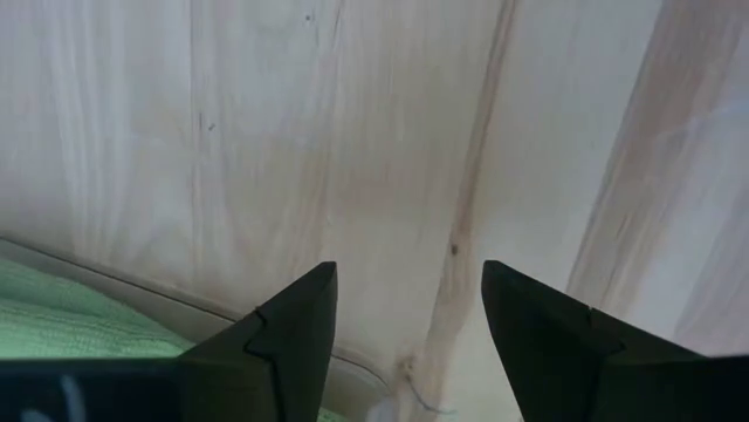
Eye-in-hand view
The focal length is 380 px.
Say whether the arm needs to shift left or right to align with the green towel near x=63, y=321. Tell me briefly.
Looks like left.
Along the gripper's pointing direction, how far is the fingertip plane from the green towel near x=63, y=321? Tell me briefly.
About 0.9 cm along the axis.
